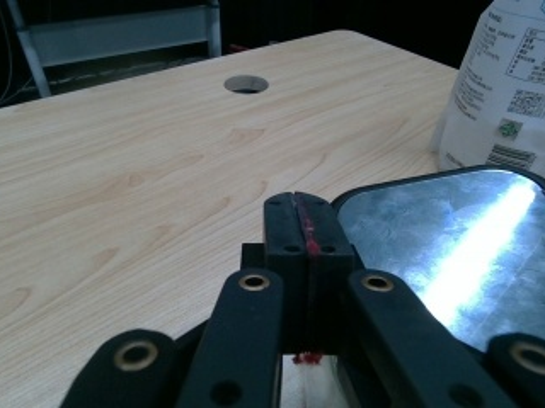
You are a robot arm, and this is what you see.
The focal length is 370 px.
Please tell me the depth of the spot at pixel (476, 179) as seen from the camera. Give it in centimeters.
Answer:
about 12.2 centimeters
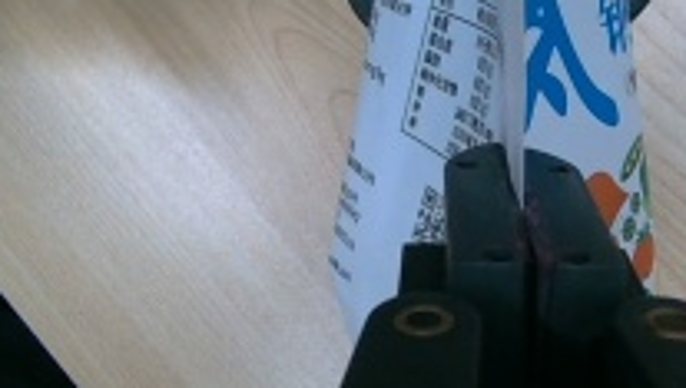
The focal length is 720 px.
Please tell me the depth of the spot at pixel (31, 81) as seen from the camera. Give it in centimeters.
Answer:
about 27.6 centimeters
